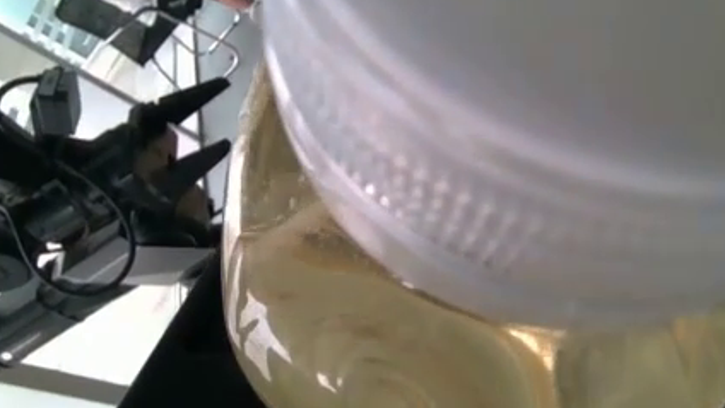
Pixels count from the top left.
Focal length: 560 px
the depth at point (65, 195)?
53.1 centimeters.
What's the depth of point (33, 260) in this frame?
54.4 centimeters.
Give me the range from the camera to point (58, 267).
55.0 centimeters.
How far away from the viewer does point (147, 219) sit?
55.9 centimeters.
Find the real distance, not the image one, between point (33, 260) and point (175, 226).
13.2 centimeters.
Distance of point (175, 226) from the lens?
57.5 centimeters.
